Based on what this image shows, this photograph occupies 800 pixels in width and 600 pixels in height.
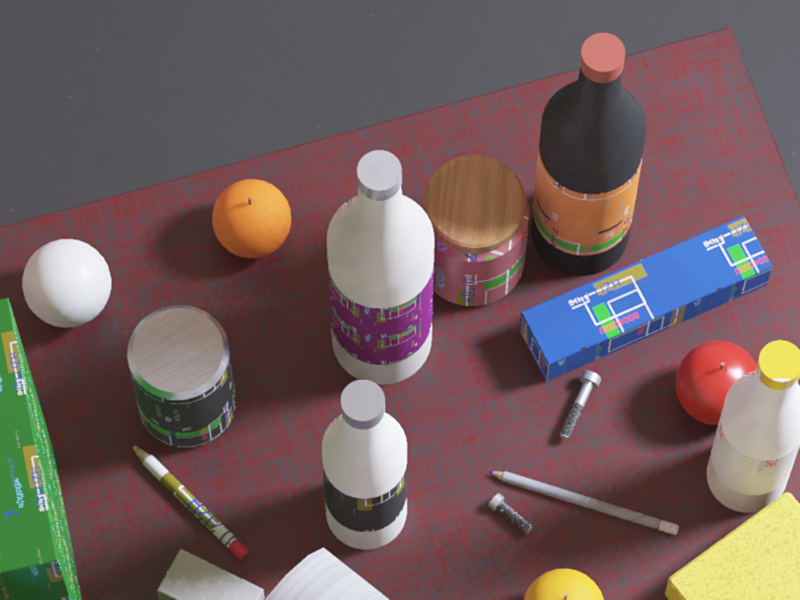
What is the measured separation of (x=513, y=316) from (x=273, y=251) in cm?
19.0

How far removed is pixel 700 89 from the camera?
97.70 inches

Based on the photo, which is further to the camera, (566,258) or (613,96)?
(566,258)

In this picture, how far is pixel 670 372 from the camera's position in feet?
7.84

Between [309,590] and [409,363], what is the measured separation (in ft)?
2.41

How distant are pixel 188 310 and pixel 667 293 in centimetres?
36.6

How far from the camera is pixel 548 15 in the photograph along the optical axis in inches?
138.76

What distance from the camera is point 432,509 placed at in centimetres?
234.6

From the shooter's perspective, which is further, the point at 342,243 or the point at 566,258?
the point at 566,258

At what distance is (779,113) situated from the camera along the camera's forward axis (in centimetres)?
347.7

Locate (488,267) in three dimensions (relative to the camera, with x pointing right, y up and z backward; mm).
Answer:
(66, 24, -2338)

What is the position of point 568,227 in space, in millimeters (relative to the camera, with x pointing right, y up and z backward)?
(125, 54, -2341)

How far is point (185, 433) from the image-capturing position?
7.647 ft

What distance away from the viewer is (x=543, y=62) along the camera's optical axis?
350.2cm

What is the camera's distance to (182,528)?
2340 millimetres

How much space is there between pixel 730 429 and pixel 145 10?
146.3 centimetres

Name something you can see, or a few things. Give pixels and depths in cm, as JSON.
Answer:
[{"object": "bottle", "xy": [380, 276], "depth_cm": 220.5}, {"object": "can", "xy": [182, 376], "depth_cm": 226.9}]

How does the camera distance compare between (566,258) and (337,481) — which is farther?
(566,258)
